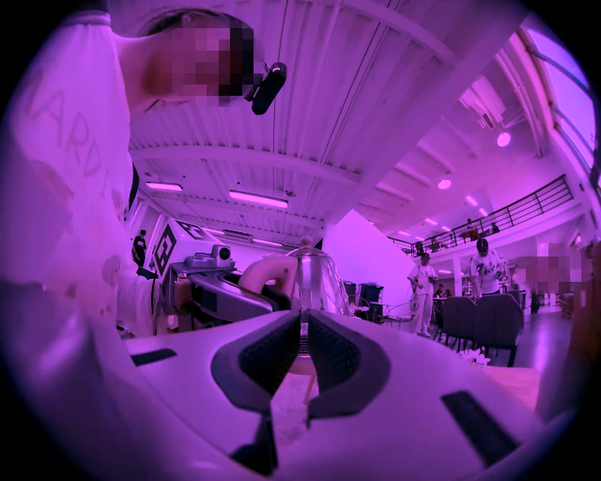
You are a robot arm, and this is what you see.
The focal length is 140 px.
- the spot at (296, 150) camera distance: 1.9 metres
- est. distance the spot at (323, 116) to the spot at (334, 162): 0.8 metres
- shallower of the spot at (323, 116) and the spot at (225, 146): the spot at (323, 116)
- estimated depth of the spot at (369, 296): 3.4 metres
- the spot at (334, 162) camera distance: 2.0 metres
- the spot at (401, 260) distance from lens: 4.5 metres
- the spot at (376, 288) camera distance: 3.5 metres
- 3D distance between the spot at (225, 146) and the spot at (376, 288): 4.6 metres
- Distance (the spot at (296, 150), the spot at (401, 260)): 5.0 metres
